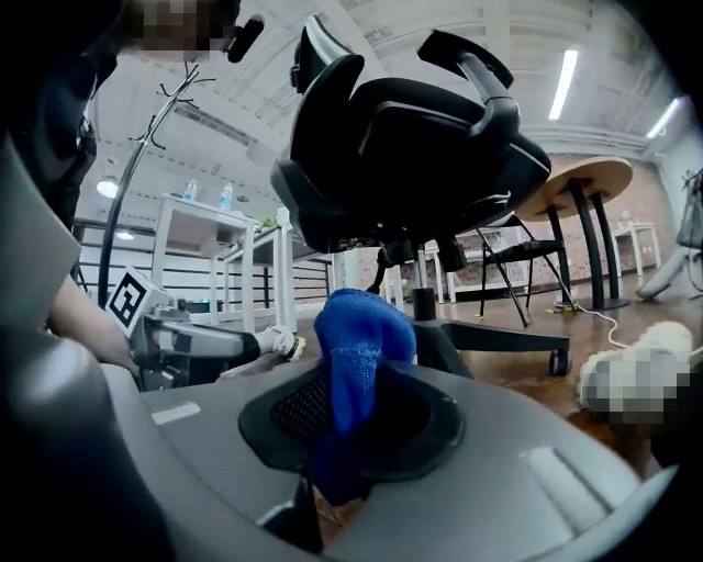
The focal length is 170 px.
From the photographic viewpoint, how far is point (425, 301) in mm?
335

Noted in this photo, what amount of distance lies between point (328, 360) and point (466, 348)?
0.34 metres

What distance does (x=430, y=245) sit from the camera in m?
2.72

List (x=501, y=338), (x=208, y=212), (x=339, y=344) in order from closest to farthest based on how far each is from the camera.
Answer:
(x=339, y=344) < (x=501, y=338) < (x=208, y=212)

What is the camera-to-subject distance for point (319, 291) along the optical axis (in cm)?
329.3

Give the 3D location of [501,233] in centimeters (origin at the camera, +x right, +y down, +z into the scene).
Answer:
(230.0, -68.1, 204.8)

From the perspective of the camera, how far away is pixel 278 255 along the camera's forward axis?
3.574 feet

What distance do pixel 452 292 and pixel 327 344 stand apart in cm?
221.7

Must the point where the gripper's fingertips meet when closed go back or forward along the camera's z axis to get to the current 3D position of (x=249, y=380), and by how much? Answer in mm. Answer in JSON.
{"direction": "back", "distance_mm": 44}

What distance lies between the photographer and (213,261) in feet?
4.32

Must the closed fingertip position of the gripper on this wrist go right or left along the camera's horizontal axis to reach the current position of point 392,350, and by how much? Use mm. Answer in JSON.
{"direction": "right", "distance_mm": 32}

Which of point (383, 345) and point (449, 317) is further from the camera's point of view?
point (449, 317)

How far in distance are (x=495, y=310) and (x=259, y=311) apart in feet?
8.46

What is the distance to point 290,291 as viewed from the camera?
105.9 cm

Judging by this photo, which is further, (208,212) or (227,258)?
(227,258)

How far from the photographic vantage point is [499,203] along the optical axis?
0.928 ft

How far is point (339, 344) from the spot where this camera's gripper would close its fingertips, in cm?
1.6

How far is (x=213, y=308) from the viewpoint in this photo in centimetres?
127.1

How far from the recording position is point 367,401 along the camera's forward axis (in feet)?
0.30

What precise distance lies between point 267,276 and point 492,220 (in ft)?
8.49

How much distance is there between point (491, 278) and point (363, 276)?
2.25m

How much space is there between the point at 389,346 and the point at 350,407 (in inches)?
1.88

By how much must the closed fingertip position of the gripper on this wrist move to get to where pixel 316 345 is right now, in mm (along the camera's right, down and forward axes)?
(-173, 280, 659)

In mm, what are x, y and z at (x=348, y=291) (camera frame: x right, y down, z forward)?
(-3, 10, 109)

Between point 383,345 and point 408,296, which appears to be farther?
point 408,296

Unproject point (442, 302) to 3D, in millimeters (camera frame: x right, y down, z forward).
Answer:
(1161, 338, 2030)

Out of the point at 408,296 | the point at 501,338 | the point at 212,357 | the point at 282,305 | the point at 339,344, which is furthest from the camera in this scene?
the point at 408,296
